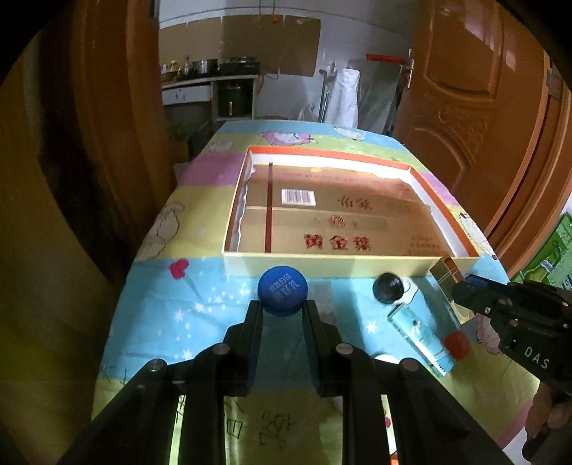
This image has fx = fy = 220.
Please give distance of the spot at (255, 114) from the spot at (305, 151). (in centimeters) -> 153.0
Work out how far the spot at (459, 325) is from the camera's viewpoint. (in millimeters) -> 168
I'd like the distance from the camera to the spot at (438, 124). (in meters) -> 0.625
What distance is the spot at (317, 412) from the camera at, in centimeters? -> 12.3
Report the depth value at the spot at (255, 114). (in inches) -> 59.7
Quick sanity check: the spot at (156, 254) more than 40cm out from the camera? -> no
